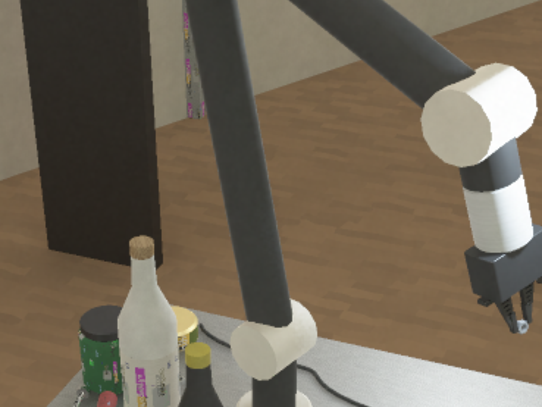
(1) For the log: distance between the jar at (x=100, y=348) and the bottle at (x=149, y=356)? Round it. Don't use digits.
Solution: Sixteen centimetres.
(2) Which of the spot at pixel (x=491, y=178) and the jar at (x=100, y=348) is the camera farther from?
Solution: The jar at (x=100, y=348).
(3) So is the spot at pixel (x=206, y=11) further from the camera than 340 centimetres, would you say? Yes or no?
Solution: No.
(4) Which of the two, the spot at pixel (x=492, y=234) or the bottle at (x=149, y=356), is further from the camera?
Solution: The bottle at (x=149, y=356).
(5) The spot at pixel (x=129, y=373) — depth? Round it. Don't use digits.
Solution: One hundred fifty-four centimetres.
(6) Can you tell how far the spot at pixel (x=273, y=353) is from the camera? Round it. Don't use digits.
Solution: One hundred fifty-two centimetres.
(7) What distance separates the spot at pixel (x=131, y=394) from the spot at pixel (x=491, y=178)? Round it. Don't use digits.
Solution: Sixty centimetres.
